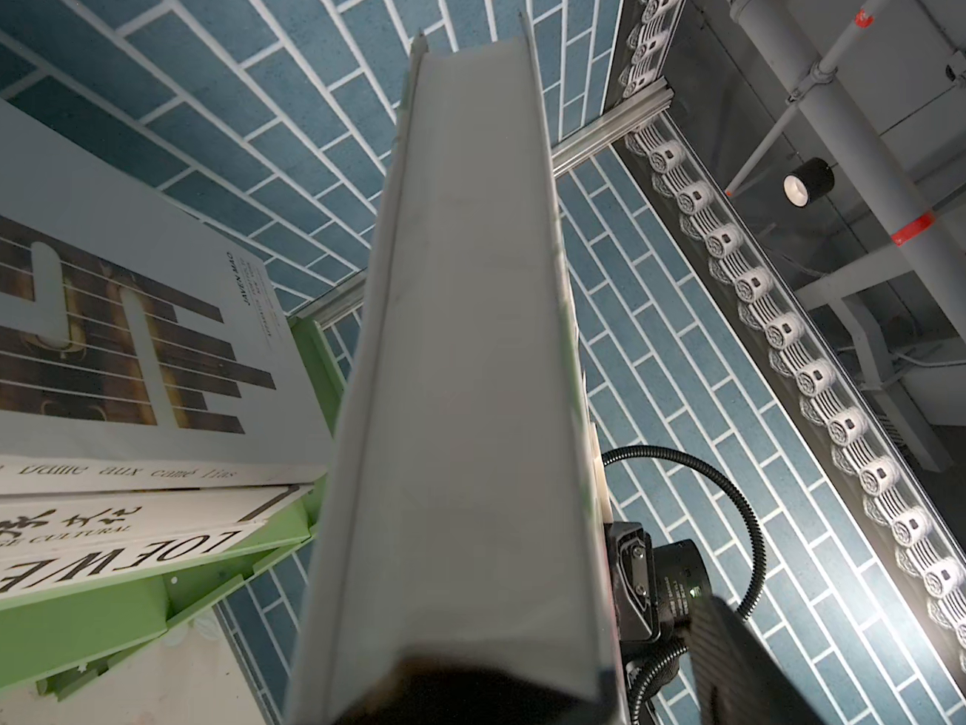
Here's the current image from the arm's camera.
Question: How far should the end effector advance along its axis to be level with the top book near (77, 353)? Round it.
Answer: 5 inches

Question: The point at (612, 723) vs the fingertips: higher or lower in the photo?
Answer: lower

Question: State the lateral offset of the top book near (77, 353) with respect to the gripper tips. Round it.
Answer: left by 7 inches

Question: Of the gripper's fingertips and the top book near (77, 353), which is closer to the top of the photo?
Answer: the top book near (77, 353)

